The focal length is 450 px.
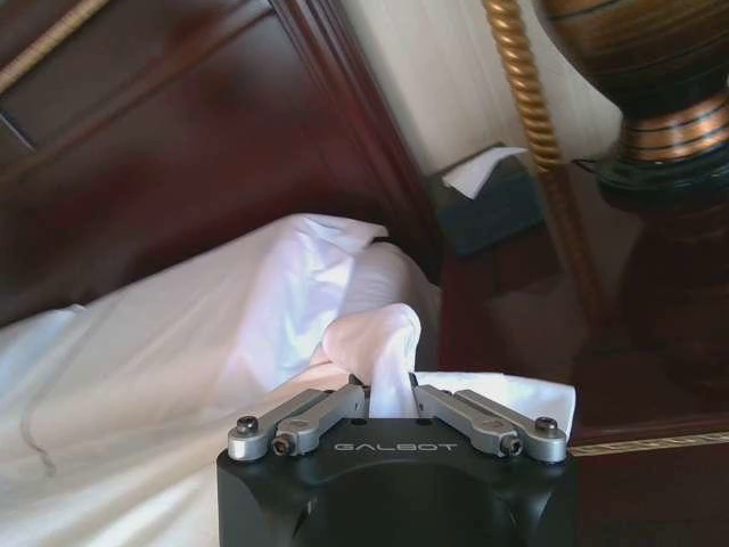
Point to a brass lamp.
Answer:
[649,79]

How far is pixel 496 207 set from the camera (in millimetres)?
629

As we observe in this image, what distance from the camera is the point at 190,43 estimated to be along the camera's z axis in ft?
2.266

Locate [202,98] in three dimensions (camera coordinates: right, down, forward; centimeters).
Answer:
(-26.2, -29.7, 73.9)

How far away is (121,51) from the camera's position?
2.348 ft

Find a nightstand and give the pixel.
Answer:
[571,341]

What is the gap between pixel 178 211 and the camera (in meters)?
0.897

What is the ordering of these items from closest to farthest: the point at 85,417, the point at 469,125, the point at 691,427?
the point at 691,427, the point at 85,417, the point at 469,125

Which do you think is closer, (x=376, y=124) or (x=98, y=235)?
(x=376, y=124)

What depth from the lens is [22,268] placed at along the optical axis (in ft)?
3.484

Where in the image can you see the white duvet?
(376, 341)

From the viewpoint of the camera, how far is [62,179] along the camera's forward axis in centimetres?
88.4

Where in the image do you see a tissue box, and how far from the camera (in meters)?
(485, 201), 0.626 meters

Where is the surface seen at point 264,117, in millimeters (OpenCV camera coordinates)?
(-159, -266, 745)

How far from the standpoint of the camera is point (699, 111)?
1.568 feet

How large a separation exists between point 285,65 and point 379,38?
0.517 ft

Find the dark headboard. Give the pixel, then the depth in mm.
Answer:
(172, 124), 776 mm

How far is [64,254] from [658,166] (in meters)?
1.141

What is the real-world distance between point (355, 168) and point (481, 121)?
0.228 metres

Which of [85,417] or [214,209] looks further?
[214,209]

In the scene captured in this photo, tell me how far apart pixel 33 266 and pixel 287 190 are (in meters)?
0.686

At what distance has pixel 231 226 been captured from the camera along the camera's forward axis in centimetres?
90.6
